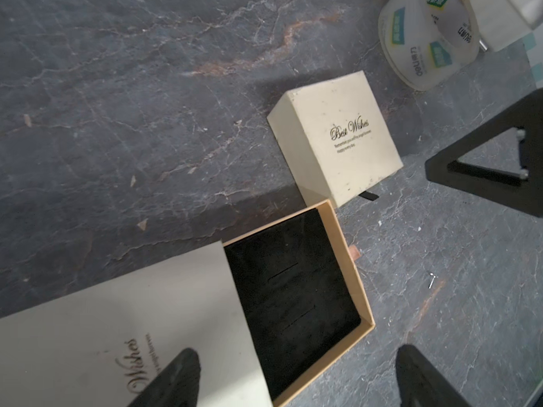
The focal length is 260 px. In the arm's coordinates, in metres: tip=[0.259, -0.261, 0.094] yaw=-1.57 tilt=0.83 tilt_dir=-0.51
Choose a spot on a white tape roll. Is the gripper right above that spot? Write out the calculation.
White tape roll: pixel (429, 40)
Where the gripper would land: (253, 339)
Gap right in the picture ~ 0.163 m
Gap up in the picture ~ 0.238 m
Picture right, in the arm's axes = (cos(yaw), sin(yaw)) = (cos(-1.57), sin(-1.57)) = (0.001, -1.000)
Picture up, in the arm's axes = (-sin(yaw), cos(yaw)) = (1.000, 0.001)
Move = gap right * picture right + gap up * picture up = 0.163 * (0.001, -1.000) + 0.238 * (1.000, 0.001) = (0.238, -0.163) m
Target = tip + move = (0.259, -0.261) + (0.238, -0.163) = (0.497, -0.424) m
Length of the move = sqrt(0.238**2 + (-0.163)**2) = 0.288 m
Lined up (within 0.02 m)? 0.288 >= 0.02, so no
